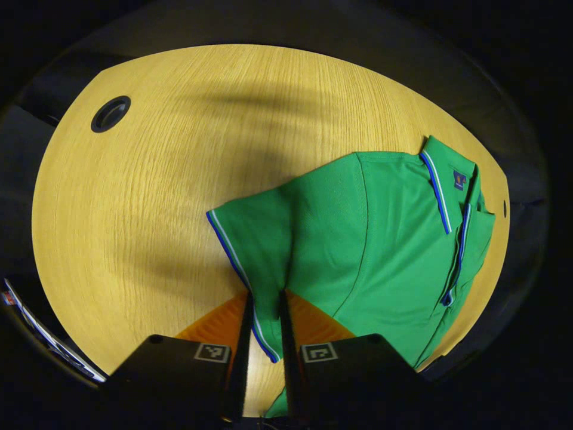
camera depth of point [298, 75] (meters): 0.16
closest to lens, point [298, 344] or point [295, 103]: point [298, 344]
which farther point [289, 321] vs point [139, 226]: point [139, 226]
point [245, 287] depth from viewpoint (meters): 0.15
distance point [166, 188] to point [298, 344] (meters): 0.16
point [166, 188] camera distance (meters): 0.14
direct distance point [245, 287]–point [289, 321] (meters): 0.07
